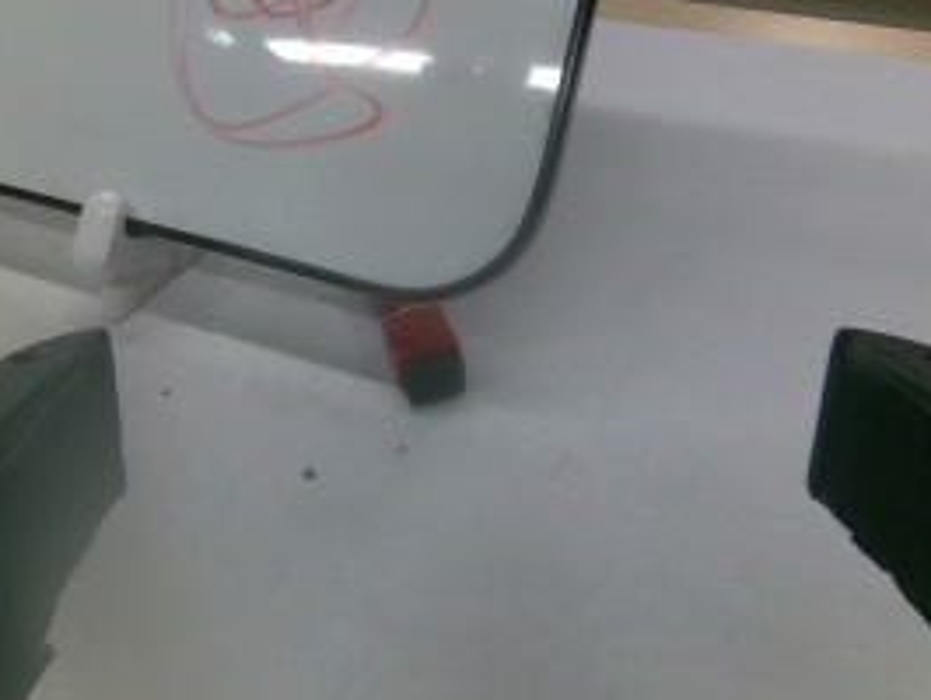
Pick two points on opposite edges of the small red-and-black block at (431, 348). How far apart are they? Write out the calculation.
Actual size ≈ 1.7 cm
Endpoints: (388, 359), (456, 342)
Size in the image = √((456 − 388)² + (359 − 342)²) = 70 px
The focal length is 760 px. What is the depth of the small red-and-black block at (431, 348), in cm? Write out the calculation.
Distance from the camera = focal length × actual size / size in the image = 760 × 1.7 / 70 = 18.5 cm
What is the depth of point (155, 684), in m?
0.136
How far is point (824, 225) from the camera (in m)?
0.238
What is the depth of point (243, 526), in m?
0.159
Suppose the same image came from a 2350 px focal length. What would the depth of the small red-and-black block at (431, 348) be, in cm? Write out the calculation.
Distance from the camera = focal length × actual size / size in the image = 2350 × 1.7 / 70 = 57.1 cm
